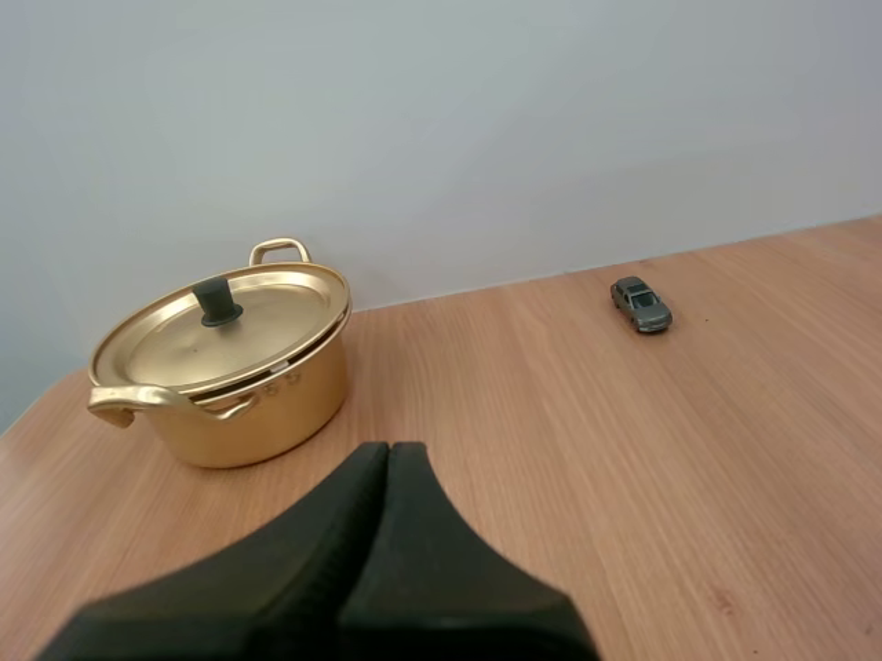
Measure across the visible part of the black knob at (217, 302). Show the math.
True size ≈ 2.8 cm
Edge pixels: (210, 280), (224, 322)
Apparent size = √((224 − 210)² + (322 − 280)²) = 44 px
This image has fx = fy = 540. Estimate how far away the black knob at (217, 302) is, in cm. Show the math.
Depth = focal length × true size ÷ apparent size = 540 × 2.8 ÷ 44 = 34.4 cm
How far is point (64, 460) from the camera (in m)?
0.383
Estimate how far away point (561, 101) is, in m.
0.427
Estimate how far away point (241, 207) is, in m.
0.449
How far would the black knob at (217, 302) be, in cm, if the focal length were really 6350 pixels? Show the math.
Depth = focal length × true size ÷ apparent size = 6350 × 2.8 ÷ 44 = 404.1 cm
